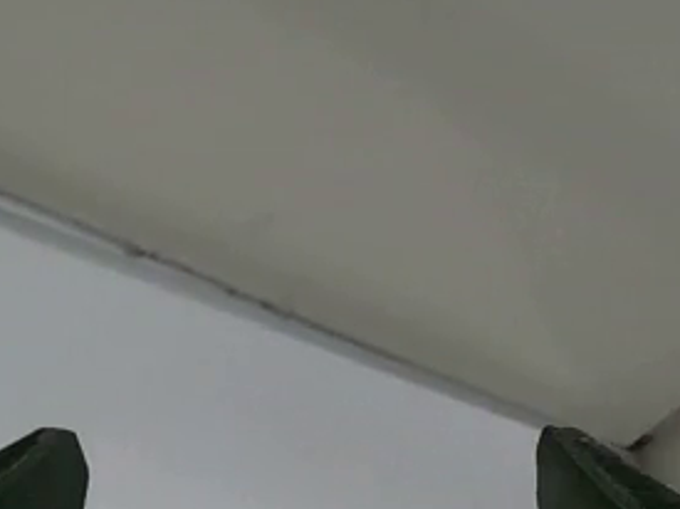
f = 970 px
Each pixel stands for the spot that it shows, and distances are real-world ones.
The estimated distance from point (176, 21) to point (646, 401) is 63.6 cm.
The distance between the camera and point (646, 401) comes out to 98.3 cm.
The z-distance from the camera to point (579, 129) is 71.4 cm.
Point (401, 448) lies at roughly 73.6 cm from the camera.
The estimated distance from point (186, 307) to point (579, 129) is 31.2 cm.
